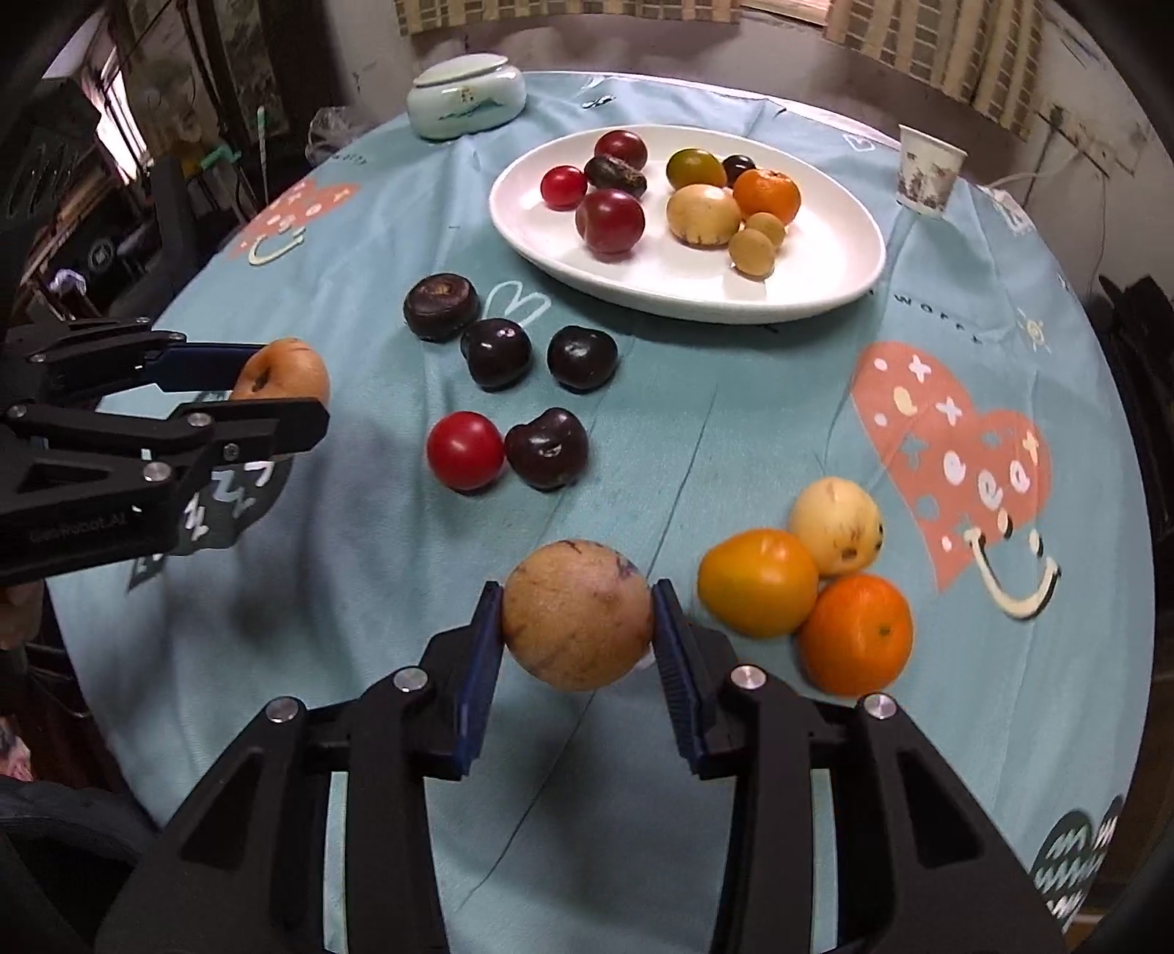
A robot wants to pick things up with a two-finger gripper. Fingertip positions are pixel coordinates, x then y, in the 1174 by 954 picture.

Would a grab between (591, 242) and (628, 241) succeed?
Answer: No

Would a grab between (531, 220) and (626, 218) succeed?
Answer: No

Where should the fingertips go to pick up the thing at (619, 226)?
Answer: [[558, 244], [661, 243]]

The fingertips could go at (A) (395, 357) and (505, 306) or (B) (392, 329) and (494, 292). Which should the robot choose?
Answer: B

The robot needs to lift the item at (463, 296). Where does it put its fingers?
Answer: [[390, 332], [494, 287]]

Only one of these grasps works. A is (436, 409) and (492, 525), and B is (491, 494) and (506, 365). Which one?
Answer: A

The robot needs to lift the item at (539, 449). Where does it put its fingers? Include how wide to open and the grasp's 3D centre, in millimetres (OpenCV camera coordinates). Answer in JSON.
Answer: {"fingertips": [[422, 460], [603, 459]], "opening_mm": 77, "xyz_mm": [-29, -8, 182]}

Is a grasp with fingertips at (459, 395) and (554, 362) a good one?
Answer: No

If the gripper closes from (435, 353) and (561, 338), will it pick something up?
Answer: No

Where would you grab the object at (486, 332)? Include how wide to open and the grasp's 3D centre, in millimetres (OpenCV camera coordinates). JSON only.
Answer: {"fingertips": [[452, 371], [543, 338]], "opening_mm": 46, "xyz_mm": [-40, -60, 208]}

